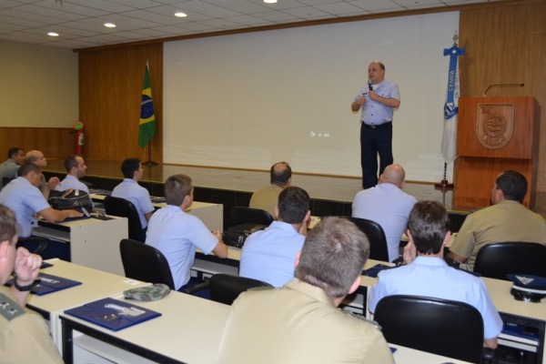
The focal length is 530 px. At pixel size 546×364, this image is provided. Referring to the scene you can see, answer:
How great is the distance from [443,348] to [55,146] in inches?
514

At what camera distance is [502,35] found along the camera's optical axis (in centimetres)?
809

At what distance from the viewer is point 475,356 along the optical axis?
204 cm

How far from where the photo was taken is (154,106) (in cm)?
1235

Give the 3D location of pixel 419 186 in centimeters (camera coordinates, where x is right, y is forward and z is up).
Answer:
(236, 853, -7)

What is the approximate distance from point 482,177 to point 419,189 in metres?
1.97

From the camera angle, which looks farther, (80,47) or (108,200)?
(80,47)

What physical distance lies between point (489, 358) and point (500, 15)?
7233 millimetres

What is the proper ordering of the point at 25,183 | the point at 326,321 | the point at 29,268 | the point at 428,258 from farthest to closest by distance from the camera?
the point at 25,183 → the point at 428,258 → the point at 29,268 → the point at 326,321

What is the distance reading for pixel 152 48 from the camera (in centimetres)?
1231

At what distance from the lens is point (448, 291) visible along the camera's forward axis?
6.98 ft

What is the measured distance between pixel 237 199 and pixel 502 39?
4.75 m

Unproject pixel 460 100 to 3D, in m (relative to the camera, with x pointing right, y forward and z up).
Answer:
(2.12, 5.99, 0.92)

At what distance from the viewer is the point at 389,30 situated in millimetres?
9094

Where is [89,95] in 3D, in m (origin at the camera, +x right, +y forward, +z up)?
(-4.78, 13.76, 2.26)

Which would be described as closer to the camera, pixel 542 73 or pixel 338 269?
pixel 338 269

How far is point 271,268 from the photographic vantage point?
2527mm

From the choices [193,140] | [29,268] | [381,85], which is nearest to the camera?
[29,268]

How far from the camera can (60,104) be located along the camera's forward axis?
13.6 meters

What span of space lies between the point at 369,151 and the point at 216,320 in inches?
191

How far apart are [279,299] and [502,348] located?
207 centimetres

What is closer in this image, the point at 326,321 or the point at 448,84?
the point at 326,321

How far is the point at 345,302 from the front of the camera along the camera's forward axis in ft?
9.78
